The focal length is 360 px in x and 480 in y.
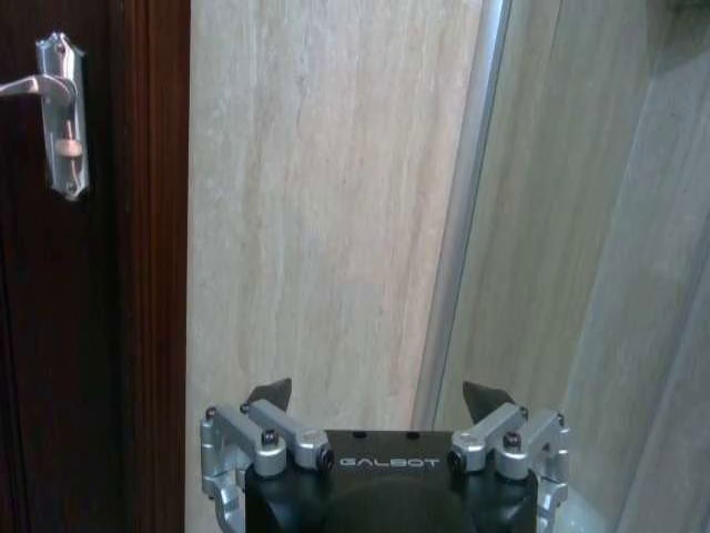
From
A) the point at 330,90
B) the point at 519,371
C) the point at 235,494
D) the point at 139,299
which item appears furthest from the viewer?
the point at 519,371

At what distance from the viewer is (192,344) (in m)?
0.522

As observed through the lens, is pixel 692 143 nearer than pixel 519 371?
Yes

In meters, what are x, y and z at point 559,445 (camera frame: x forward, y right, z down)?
(0.149, 0.082, 0.054)

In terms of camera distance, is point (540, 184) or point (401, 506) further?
point (540, 184)

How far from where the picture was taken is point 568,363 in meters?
0.595

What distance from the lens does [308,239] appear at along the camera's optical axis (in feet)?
1.913

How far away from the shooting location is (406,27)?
59.4cm

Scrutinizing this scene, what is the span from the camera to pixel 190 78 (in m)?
0.448

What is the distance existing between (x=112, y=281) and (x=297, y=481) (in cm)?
52.3

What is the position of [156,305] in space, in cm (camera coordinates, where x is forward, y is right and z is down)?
(46.9, -26.4, 3.5)

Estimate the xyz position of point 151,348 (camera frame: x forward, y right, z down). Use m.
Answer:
(0.480, -0.278, 0.078)

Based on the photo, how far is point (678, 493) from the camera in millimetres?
500

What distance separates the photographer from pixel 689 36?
1.570ft

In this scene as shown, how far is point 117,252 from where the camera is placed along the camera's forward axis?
489mm

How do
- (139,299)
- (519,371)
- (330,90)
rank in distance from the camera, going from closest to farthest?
(139,299), (330,90), (519,371)

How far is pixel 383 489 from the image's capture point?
0.122 meters

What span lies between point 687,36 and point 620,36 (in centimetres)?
7.8

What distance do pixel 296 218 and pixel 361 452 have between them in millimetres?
449

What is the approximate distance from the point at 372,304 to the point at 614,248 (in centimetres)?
39.4

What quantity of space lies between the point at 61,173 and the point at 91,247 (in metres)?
0.080

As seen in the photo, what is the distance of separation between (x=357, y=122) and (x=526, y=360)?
0.429 meters
